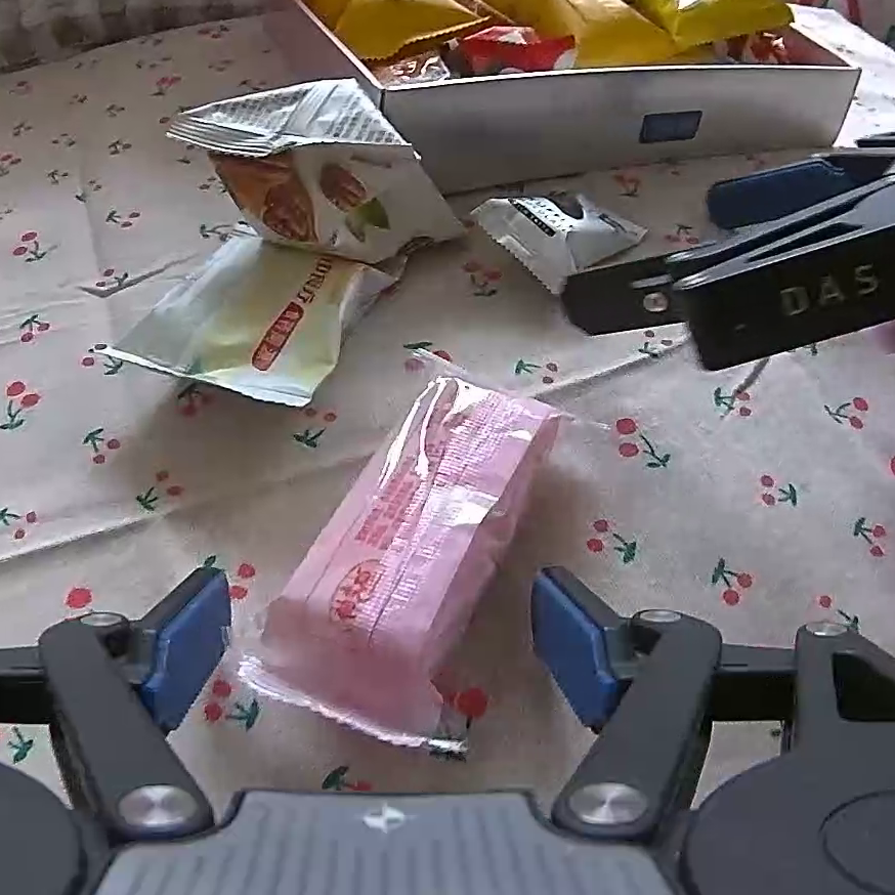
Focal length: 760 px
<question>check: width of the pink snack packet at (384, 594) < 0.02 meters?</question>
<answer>no</answer>
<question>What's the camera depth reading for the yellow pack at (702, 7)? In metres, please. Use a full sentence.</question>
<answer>The z-distance from the camera to the yellow pack at (702, 7) is 0.307 meters.</answer>
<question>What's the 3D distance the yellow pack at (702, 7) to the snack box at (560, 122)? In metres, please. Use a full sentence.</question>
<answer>The segment joining the yellow pack at (702, 7) and the snack box at (560, 122) has a length of 0.130 meters.</answer>
